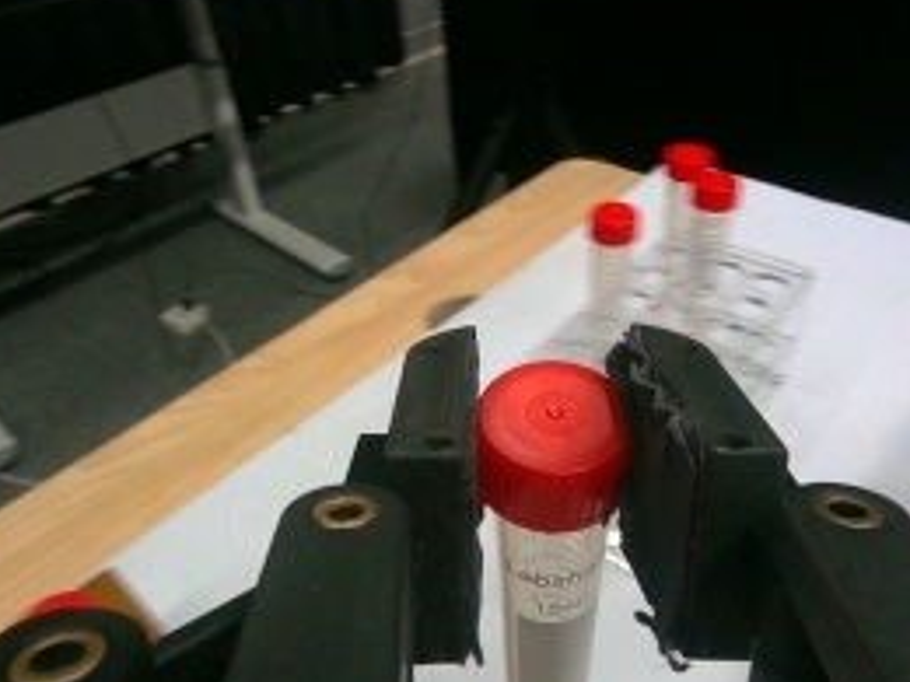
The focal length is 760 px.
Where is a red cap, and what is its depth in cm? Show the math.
Location: (554, 445)
Opposite edges: (553, 361), (553, 529)
Size in the image = 529 - 361 = 168 px
Physical size ≈ 1.9 cm
Distance = focal length × physical size / size in the image = 760 × 1.9 / 168 = 8.6 cm
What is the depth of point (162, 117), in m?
1.640
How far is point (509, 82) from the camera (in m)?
1.503
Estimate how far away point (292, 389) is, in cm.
46.7
